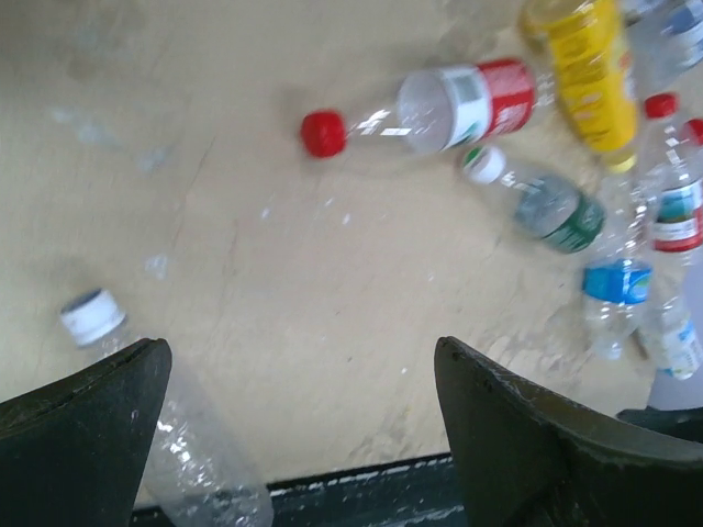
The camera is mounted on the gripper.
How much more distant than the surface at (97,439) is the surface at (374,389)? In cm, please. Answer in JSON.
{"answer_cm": 34.5}

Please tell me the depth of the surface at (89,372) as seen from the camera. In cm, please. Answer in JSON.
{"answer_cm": 10.4}

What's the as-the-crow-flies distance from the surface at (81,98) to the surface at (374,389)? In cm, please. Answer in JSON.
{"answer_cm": 32.9}

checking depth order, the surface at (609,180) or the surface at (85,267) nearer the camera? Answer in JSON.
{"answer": "surface at (85,267)"}

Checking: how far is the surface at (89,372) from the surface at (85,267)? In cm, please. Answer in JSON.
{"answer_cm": 21.4}

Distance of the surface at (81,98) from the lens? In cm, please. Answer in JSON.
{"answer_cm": 26.9}

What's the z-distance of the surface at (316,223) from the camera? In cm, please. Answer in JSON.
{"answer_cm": 37.3}

